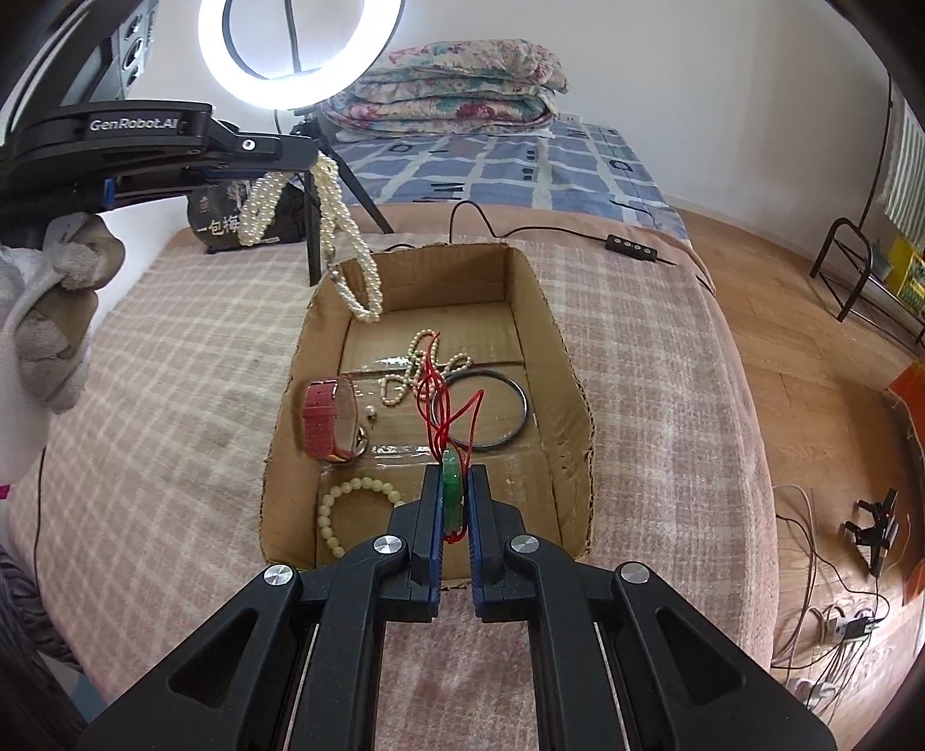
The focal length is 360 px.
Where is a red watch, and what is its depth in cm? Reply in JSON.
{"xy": [335, 439], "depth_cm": 20.0}
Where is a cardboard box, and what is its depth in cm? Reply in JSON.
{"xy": [480, 296], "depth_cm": 32.2}
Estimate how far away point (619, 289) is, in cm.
34.1
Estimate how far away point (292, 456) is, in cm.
19.5
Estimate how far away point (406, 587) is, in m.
0.067
